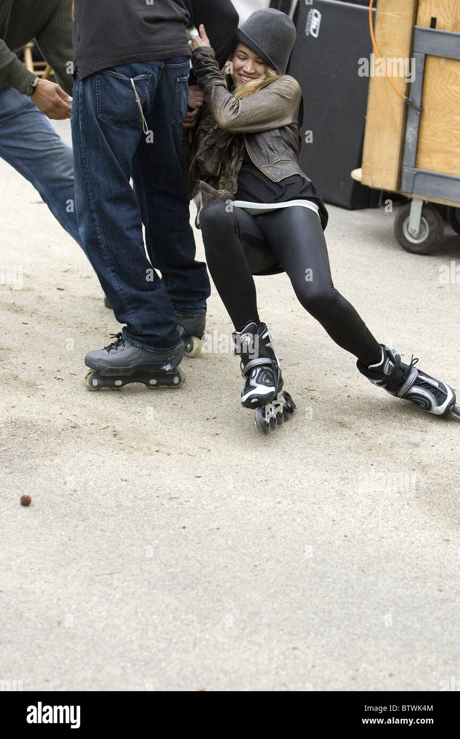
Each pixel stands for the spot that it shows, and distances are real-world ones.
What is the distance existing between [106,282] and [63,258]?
5.26 ft

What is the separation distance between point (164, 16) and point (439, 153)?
217 cm

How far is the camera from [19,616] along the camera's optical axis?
177 cm

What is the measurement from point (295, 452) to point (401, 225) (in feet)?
8.19

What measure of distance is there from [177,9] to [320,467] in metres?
1.44

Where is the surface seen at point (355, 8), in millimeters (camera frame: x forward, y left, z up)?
(5102, -757, 2182)

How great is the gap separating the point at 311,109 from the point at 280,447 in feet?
11.5

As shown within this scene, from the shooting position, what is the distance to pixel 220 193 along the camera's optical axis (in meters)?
2.67

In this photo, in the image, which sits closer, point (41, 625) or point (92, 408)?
point (41, 625)

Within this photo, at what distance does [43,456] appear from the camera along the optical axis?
2.41 meters

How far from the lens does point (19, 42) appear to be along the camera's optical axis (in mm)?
3211

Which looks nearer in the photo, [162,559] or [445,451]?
[162,559]

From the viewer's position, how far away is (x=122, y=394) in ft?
9.37

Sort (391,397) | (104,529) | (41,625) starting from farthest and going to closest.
(391,397), (104,529), (41,625)

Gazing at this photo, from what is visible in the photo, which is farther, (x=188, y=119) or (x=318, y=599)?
(x=188, y=119)

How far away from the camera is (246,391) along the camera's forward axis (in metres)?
2.52

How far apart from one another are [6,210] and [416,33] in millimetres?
2464

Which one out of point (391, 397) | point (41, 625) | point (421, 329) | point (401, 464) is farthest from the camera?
point (421, 329)

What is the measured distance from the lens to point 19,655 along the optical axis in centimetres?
166

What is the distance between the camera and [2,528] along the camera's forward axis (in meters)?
2.07

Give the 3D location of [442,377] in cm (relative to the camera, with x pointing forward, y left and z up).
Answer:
(307, -77, -3)

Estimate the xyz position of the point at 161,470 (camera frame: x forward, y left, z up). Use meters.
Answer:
(2.36, 0.19, -0.28)

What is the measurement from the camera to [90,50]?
2469mm
